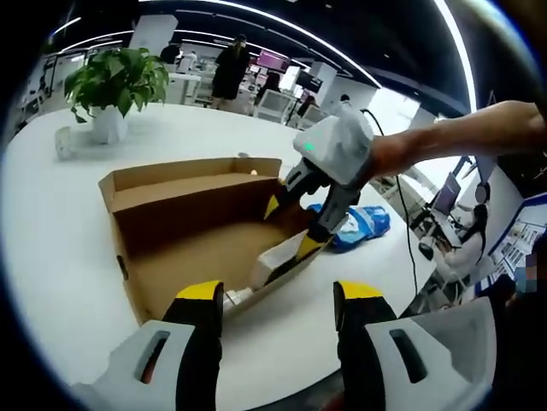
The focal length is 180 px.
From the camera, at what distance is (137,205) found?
6.55 inches

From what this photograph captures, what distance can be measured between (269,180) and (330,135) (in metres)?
0.18

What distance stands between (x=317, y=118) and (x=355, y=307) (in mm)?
3428

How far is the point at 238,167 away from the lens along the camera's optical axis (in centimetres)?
42.5

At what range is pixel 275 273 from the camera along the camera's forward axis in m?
0.22

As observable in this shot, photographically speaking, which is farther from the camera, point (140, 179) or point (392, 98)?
point (392, 98)

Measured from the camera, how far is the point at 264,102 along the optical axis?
2.27 meters

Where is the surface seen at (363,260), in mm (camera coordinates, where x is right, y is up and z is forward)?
(202, -137, 390)

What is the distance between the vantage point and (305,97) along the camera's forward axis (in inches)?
133.40

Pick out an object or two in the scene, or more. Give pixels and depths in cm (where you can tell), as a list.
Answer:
- plant (115, 80)
- big white table (61, 223)
- blue bag (363, 224): 44.7 cm
- shoe box (184, 218): 23.8 cm

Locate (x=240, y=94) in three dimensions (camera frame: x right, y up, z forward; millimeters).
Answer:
(-673, 1844, 2605)

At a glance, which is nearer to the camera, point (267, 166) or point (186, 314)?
point (186, 314)

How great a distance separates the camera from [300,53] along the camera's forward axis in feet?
16.31

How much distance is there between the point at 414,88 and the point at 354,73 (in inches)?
88.52

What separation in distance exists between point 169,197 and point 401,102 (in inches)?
239.52

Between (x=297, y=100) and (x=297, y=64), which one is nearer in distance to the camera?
(x=297, y=100)

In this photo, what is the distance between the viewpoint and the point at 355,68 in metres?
3.95

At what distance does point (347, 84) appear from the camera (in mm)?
5389
